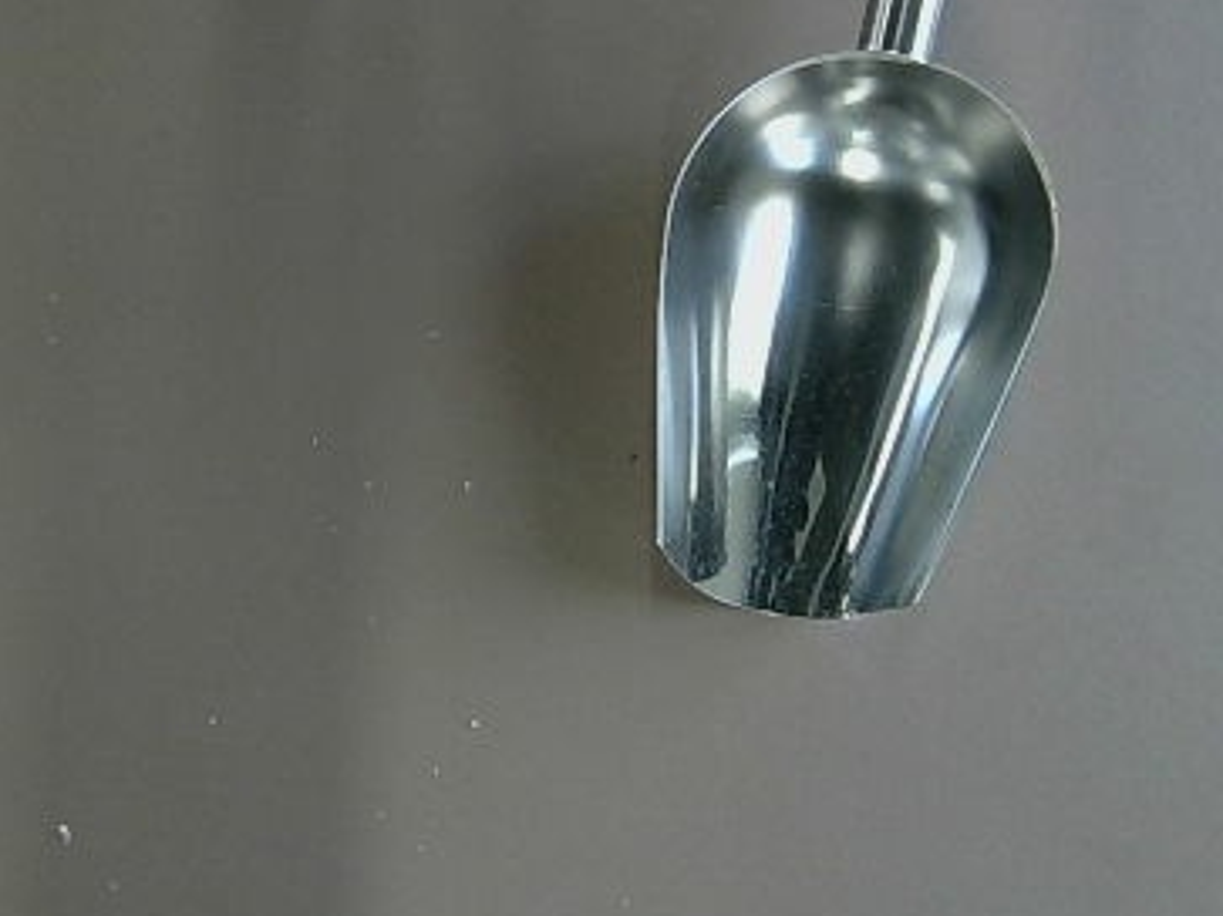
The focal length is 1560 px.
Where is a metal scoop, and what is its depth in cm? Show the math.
Pixel: (857, 244)
Opposite edges: (732, 101), (1051, 208)
Apparent span = √((1051 - 732)² + (208 - 101)²) = 336 px
Physical span ≈ 8.2 cm
Distance = focal length × physical span / apparent span = 1560 × 8.2 / 336 = 38.1 cm
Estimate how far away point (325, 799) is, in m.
0.417
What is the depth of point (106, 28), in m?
0.436
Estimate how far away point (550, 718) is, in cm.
41.7
